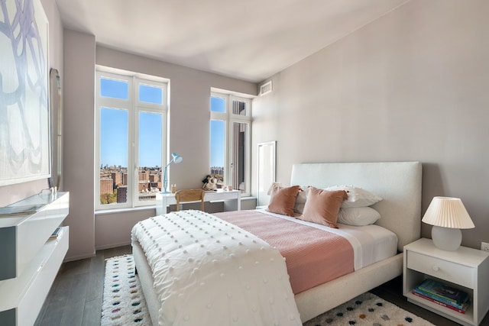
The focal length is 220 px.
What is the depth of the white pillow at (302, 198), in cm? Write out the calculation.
Endpoints: (304, 186), (297, 213)
Real span ≈ 36.1 cm
Apparent span = √((304 - 297)² + (213 - 186)²) = 28 px
Distance = focal length · real span / apparent span = 220 · 36.1 / 28 = 283.6 cm
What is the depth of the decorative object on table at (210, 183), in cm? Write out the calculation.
Endpoints: (209, 174), (209, 190)
Real span ≈ 29.9 cm
Apparent span = 190 - 174 = 16 px
Distance = focal length · real span / apparent span = 220 · 29.9 / 16 = 411.1 cm
